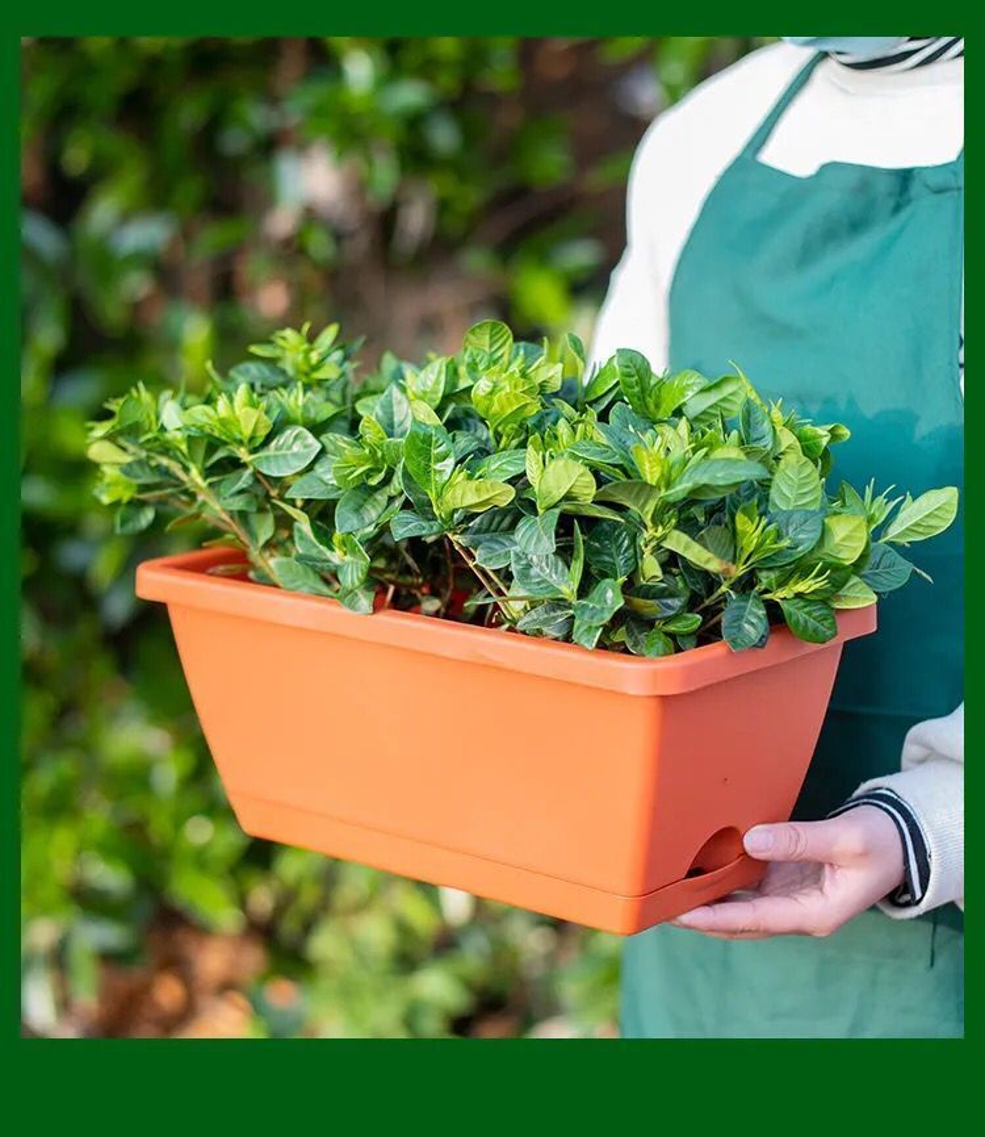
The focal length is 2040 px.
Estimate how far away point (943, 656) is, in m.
1.29
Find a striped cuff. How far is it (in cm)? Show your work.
Location: (908, 841)
Edges: (876, 789), (922, 899)
Size in pixels = √((922 − 876)² + (899 − 789)²) = 119 px
True size ≈ 7.1 cm
Depth = focal length × true size ÷ size in pixels = 2040 × 7.1 ÷ 119 = 121.7 cm
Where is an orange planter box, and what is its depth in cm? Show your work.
Location: (494, 744)
Edges: (189, 686), (793, 797)
Size in pixels = √((793 − 189)² + (797 − 686)²) = 614 px
True size ≈ 35.0 cm
Depth = focal length × true size ÷ size in pixels = 2040 × 35.0 ÷ 614 = 116.3 cm
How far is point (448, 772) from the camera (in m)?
1.17
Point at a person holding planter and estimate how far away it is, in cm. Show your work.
Location: (877, 352)
Edges: (814, 45), (838, 1031)
Size in pixels = √((838 − 814)² + (1031 − 45)²) = 986 px
True size ≈ 64.1 cm
Depth = focal length × true size ÷ size in pixels = 2040 × 64.1 ÷ 986 = 132.6 cm
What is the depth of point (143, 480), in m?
1.25
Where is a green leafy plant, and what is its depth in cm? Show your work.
Location: (516, 492)
Edges: (96, 439), (937, 531)
Size in pixels = √((937 − 96)² + (531 − 439)²) = 846 px
True size ≈ 47.1 cm
Depth = focal length × true size ÷ size in pixels = 2040 × 47.1 ÷ 846 = 113.6 cm
